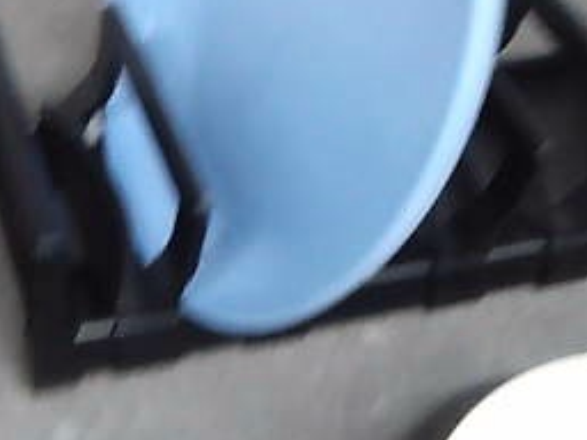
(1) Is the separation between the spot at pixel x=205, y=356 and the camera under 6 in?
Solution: nope
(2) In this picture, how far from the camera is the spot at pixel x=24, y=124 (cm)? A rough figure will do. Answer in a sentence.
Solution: The spot at pixel x=24, y=124 sits 33 cm from the camera.
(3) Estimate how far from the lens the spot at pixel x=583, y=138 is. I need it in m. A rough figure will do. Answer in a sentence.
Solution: The camera is separated from the spot at pixel x=583, y=138 by 0.46 m.
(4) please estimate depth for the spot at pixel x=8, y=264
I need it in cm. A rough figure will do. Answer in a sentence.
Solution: The distance between the lens and the spot at pixel x=8, y=264 is 38 cm.
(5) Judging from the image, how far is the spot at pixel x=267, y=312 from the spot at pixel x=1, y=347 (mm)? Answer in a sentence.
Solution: Measured in 3D, the distance from the spot at pixel x=267, y=312 to the spot at pixel x=1, y=347 is 102 mm.
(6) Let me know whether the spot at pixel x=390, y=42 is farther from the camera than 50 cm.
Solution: nope
